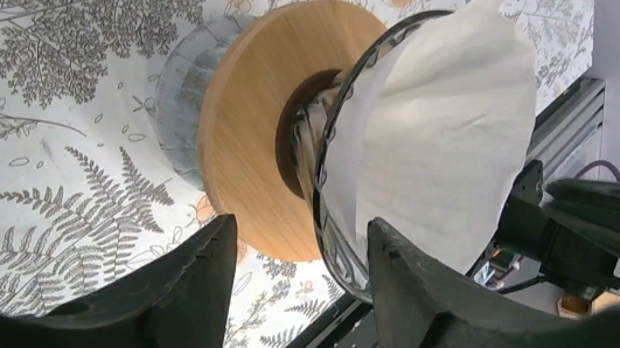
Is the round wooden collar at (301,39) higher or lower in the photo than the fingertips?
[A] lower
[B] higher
B
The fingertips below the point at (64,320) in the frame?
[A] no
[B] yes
A
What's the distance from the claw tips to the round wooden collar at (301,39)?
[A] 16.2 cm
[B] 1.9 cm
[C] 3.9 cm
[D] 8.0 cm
D
